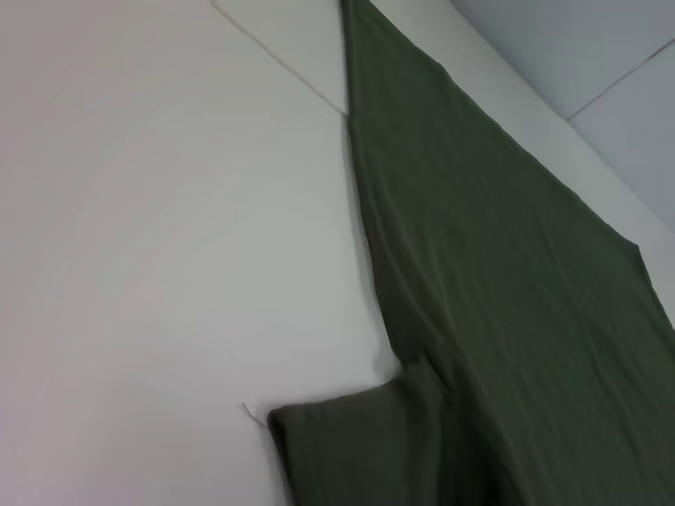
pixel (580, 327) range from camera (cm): 51
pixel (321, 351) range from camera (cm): 26
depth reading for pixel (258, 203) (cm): 29
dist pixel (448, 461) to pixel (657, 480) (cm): 25
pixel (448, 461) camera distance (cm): 27
